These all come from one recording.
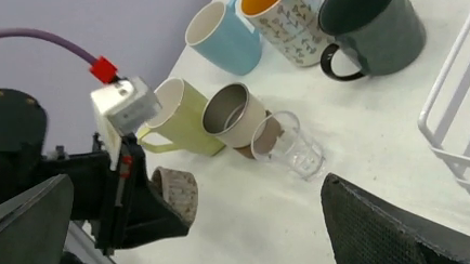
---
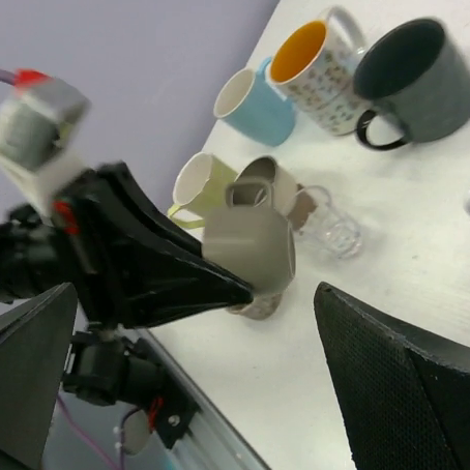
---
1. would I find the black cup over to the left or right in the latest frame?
right
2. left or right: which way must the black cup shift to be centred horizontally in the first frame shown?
left
